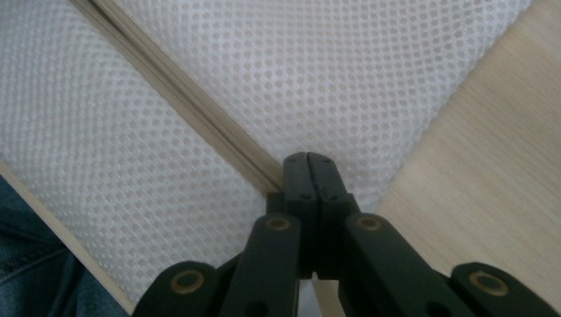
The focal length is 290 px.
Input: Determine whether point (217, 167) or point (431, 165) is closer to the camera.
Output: Point (217, 167) is nearer the lens.
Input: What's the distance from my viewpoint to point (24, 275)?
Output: 175 mm from the camera.
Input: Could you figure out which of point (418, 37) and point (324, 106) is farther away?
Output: That's point (418, 37).
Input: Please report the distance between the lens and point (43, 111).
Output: Point (43, 111) sits about 100 mm away.
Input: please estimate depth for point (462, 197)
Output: It's about 115 mm away.
